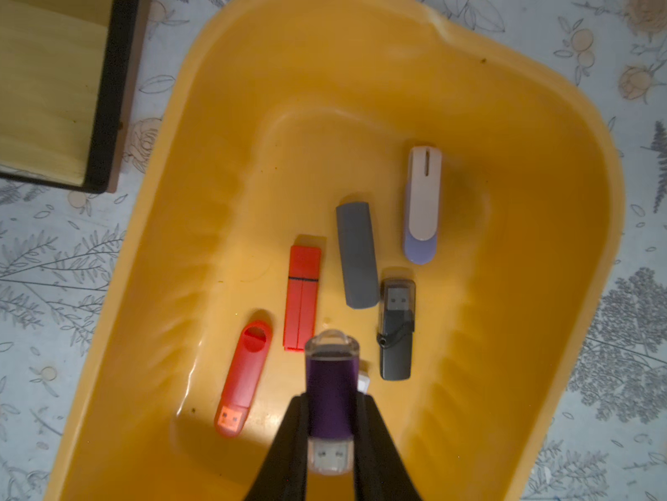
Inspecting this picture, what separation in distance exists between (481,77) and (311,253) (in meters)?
0.10

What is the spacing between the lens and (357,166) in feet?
0.52

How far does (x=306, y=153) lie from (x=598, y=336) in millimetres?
205

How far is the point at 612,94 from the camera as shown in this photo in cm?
16.4

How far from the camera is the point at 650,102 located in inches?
6.50

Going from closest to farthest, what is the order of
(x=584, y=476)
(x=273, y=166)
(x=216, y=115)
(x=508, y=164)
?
(x=216, y=115) → (x=508, y=164) → (x=273, y=166) → (x=584, y=476)

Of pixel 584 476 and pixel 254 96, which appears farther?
pixel 584 476

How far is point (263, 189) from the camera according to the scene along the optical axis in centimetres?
15.9

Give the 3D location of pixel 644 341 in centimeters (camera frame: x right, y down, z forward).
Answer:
(19.2, 5.2, 17.4)

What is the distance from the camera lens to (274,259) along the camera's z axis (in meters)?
0.16

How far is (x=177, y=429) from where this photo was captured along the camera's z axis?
0.544ft

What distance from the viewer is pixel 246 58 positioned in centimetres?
11.2

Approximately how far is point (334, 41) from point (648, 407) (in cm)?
26.8

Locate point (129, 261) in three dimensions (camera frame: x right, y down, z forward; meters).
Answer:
(-0.074, 0.004, 0.100)

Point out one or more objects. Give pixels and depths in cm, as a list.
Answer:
- black drive [395, 329]: 15.9 cm
- usb flash drive [332, 382]: 8.6 cm
- red capped drive [302, 299]: 15.7 cm
- grey drive [357, 256]: 15.6 cm
- white-and-lilac drive [421, 203]: 15.2 cm
- storage box [576, 182]: 11.0 cm

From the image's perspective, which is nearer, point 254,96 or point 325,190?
point 254,96

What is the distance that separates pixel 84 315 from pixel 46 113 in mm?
105

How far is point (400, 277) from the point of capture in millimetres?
164
